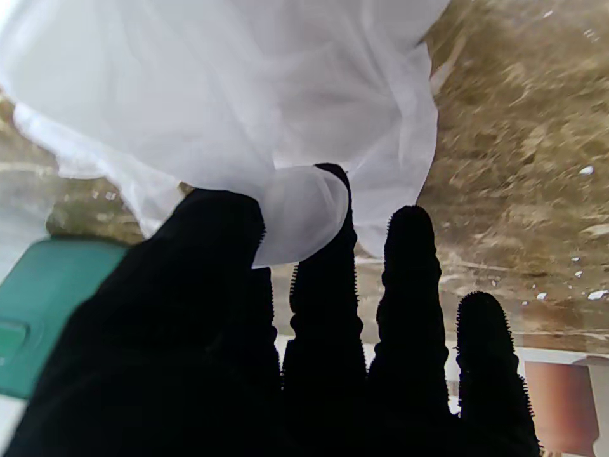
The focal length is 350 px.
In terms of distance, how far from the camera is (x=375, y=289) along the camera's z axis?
0.316 m

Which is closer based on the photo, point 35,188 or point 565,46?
point 565,46

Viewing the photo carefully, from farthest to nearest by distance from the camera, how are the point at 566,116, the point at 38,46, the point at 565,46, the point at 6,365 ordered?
the point at 6,365 → the point at 38,46 → the point at 566,116 → the point at 565,46

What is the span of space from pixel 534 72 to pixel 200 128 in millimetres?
134

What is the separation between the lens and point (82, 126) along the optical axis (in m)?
0.183

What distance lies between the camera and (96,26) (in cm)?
13.5

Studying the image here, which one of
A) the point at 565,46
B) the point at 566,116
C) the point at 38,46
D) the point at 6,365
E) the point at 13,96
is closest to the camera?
the point at 565,46

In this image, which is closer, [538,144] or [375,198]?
[538,144]

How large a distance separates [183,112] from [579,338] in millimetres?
409

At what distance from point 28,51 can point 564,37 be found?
0.207 metres

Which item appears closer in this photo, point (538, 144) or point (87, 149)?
point (538, 144)

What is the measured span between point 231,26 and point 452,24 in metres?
0.074

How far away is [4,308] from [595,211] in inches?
17.76

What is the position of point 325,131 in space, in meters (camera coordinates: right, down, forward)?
(0.009, -0.042, 0.151)

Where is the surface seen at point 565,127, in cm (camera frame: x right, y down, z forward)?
(10.1, -3.9, 13.2)

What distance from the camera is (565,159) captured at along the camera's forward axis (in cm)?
14.6

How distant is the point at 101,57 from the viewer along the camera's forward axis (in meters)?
0.147

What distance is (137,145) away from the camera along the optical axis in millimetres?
183

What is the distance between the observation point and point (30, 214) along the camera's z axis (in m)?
0.330

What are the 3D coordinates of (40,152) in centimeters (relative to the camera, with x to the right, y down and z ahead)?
(-17.0, -4.9, 22.4)

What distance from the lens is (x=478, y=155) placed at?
15.3cm

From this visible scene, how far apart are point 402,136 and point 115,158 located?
15.6 centimetres

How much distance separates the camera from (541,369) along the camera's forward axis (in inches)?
17.07
